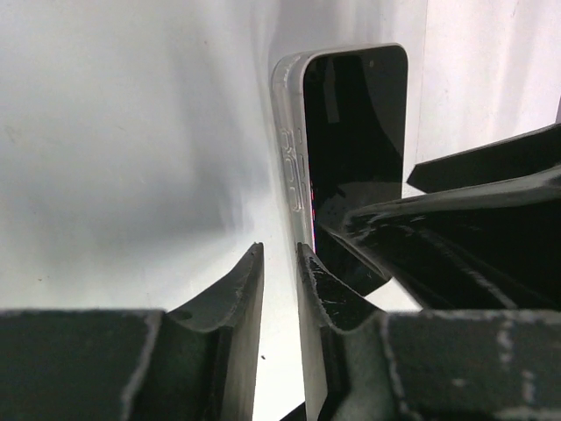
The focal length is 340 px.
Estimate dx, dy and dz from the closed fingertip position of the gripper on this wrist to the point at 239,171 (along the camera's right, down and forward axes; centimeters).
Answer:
(-1.7, -3.4, 0.2)

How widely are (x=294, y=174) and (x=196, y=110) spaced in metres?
0.054

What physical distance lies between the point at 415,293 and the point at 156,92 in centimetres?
11.6

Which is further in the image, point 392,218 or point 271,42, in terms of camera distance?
point 271,42

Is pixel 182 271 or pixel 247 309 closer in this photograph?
pixel 247 309

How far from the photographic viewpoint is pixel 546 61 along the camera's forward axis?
414mm

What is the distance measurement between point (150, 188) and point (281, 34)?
0.088 m

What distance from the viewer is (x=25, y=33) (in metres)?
0.096

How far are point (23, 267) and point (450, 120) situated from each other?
0.946 feet

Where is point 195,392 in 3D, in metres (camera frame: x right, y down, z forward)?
(-0.013, 0.027, 0.051)

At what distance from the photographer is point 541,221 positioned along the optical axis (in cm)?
9.3

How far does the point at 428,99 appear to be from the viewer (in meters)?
0.245

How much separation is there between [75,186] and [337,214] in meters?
0.118

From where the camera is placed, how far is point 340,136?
0.168 metres

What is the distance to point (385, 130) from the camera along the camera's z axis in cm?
19.1

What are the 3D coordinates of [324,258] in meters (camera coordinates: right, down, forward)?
(0.022, 0.026, 0.180)

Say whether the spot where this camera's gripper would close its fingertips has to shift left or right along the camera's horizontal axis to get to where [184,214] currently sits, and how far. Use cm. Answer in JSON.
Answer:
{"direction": "left", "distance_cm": 3.7}

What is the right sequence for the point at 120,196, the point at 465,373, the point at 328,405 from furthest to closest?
the point at 120,196
the point at 328,405
the point at 465,373

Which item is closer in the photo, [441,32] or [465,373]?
[465,373]

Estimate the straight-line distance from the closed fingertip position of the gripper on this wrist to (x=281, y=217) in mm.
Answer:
27

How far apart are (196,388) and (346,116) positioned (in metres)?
0.144

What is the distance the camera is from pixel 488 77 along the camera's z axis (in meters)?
0.310

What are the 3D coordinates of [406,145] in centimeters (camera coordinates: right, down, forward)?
(8.6, -4.4, 23.8)

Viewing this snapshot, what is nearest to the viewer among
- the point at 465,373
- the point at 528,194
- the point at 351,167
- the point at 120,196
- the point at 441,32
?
the point at 465,373

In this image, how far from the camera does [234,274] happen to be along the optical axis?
0.351 ft

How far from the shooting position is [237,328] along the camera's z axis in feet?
0.225

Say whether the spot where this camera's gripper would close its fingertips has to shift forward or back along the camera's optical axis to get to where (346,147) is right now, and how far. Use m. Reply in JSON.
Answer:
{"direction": "forward", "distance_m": 0.023}
